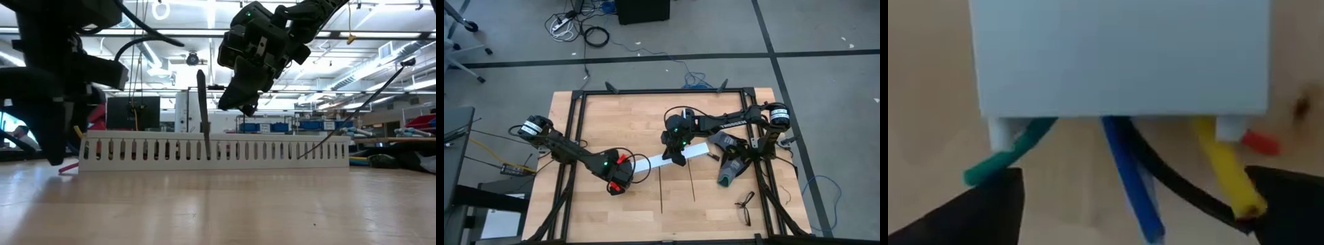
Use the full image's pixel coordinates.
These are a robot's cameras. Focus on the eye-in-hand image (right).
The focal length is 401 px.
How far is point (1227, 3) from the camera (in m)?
0.068
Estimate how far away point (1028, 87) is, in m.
0.072
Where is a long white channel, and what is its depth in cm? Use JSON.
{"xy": [1117, 4], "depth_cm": 6.9}
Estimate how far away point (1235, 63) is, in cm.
6.9
